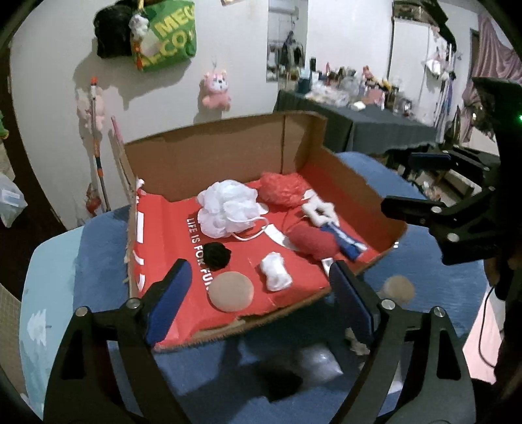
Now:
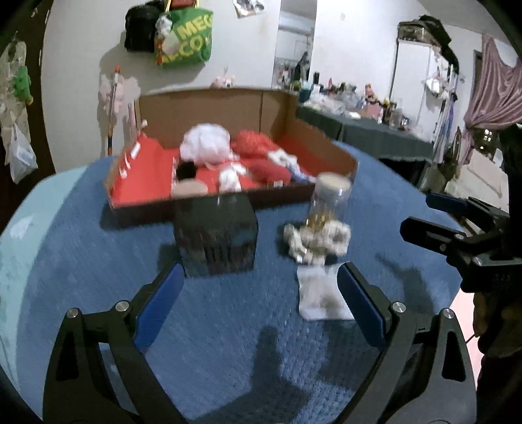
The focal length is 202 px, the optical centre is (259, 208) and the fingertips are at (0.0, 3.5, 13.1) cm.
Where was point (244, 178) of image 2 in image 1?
[284, 250]
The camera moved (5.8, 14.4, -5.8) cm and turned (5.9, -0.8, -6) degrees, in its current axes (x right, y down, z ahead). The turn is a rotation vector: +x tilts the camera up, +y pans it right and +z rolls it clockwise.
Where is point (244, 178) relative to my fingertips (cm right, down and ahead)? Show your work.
Match in image 1: (284, 250)
Lens distortion: small
Without the rotation = (284, 250) rotated by (-5.9, 0.8, 6) degrees = (282, 275)
Disparity in y = 275 - 178 = 97 px
Pixels from centre = 275 - 208 = 67 px
Depth = (focal length * move down - pixels from centre * move ahead) / disparity = (202 * 14.4 - 67 * (-5.8)) / 97 = (2908.8 - (-388.6)) / 97 = 3297.4 / 97 = 34.0 cm
Right of the camera = (x - centre x) * depth / focal length = (244 - 259) * 34.0 / 202 = -2.5 cm
Down from the camera = (y - centre y) * depth / focal length = (178 - 208) * 34.0 / 202 = -5.0 cm
From the fingertips = (right, down, depth) - fingertips = (-2.5, -5.0, 34.0) - (0.0, 3.5, 13.1) = (-2.5, -8.5, 20.9) cm
Would the fingertips close on that exact spot? no
